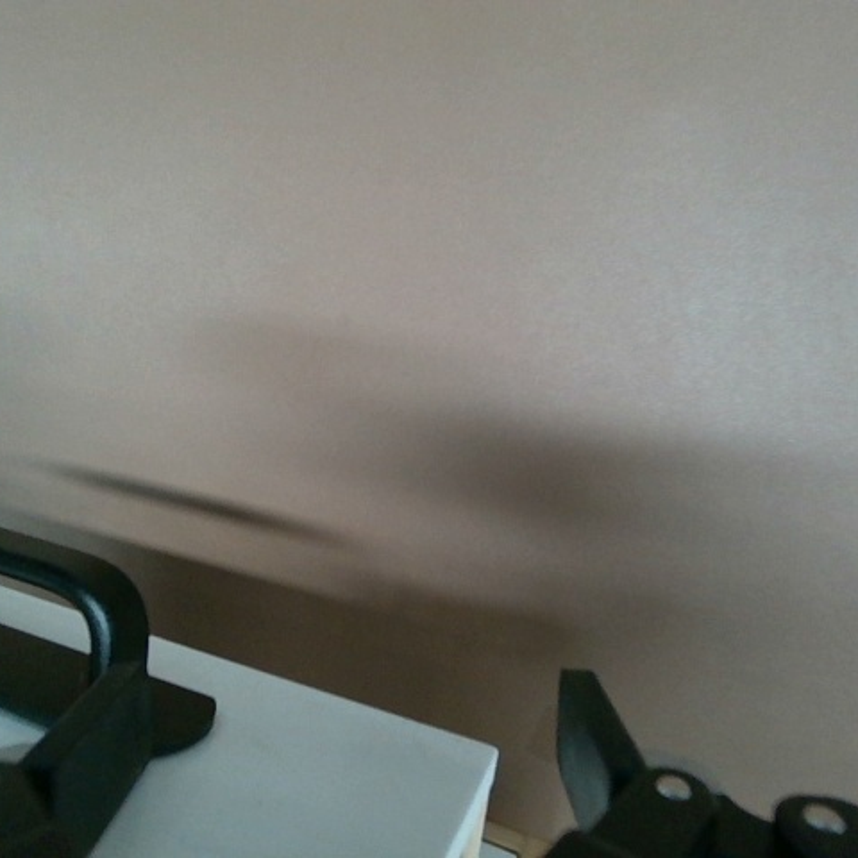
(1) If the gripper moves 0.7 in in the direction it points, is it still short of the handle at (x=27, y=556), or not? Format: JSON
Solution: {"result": false}
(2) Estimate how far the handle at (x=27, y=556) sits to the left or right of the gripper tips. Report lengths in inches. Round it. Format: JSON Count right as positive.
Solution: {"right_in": -3}
